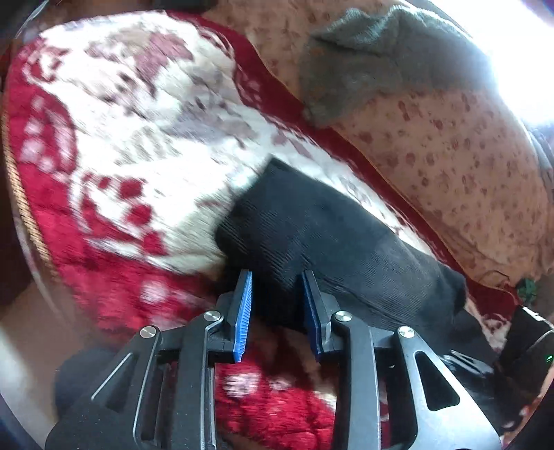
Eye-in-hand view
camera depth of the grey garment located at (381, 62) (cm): 33.0
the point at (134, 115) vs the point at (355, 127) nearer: point at (134, 115)
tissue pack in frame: no
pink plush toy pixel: not in frame
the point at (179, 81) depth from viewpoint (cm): 23.6
